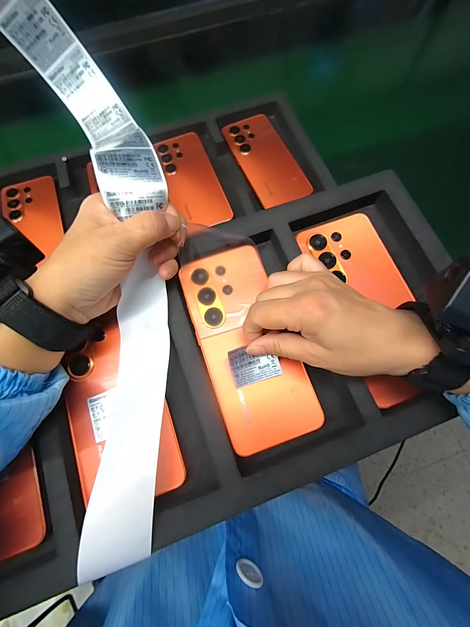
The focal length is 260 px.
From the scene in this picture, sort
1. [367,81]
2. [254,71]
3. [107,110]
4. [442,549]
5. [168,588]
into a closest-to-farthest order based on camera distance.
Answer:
[168,588], [107,110], [442,549], [367,81], [254,71]

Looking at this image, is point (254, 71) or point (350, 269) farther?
point (254, 71)

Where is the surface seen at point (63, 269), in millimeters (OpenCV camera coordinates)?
(-106, -27, 164)

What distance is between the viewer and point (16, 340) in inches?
6.41

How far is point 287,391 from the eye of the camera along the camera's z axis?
0.219 metres

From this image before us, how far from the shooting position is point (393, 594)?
6.87 inches

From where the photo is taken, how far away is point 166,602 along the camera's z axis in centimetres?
18.4

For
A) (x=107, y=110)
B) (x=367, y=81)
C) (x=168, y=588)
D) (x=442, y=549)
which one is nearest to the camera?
(x=168, y=588)

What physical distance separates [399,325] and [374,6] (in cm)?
194.6

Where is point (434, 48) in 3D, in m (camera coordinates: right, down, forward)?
(0.937, -1.244, 1.243)

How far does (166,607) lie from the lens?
18.1cm

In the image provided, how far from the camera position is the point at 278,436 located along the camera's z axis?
21.1cm

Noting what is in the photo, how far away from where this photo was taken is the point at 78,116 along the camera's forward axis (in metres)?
0.248

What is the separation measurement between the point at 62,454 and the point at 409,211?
1.161 ft

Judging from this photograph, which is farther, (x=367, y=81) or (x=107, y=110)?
(x=367, y=81)

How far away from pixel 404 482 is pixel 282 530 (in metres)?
1.024

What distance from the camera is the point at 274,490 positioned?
0.188 metres

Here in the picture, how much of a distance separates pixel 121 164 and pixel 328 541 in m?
0.330

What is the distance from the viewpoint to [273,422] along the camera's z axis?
0.702 ft

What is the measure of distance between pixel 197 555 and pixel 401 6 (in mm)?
2082

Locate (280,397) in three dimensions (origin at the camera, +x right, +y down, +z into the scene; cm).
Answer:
(3.8, 6.9, 21.8)

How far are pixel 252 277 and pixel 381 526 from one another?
24.5cm

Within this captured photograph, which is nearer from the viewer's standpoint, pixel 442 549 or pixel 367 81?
pixel 442 549
